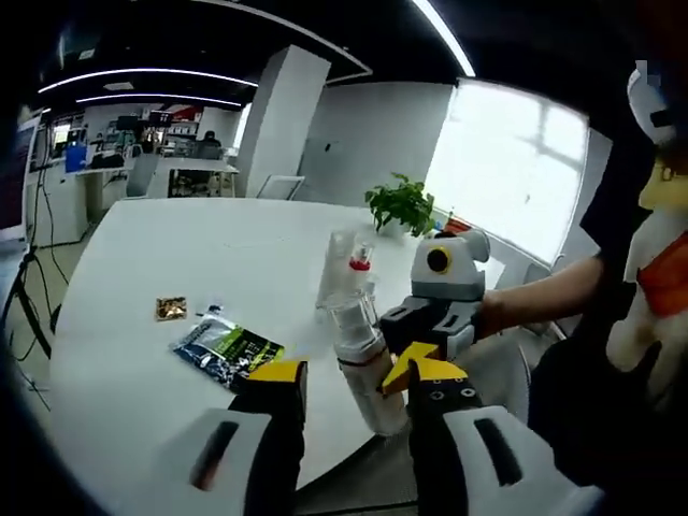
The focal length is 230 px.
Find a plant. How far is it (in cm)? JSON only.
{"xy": [402, 203], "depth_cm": 108.5}
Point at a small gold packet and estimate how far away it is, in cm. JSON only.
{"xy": [170, 309], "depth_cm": 31.7}
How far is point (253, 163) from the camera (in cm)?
256.0
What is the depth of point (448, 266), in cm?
21.4
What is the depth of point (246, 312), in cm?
39.7
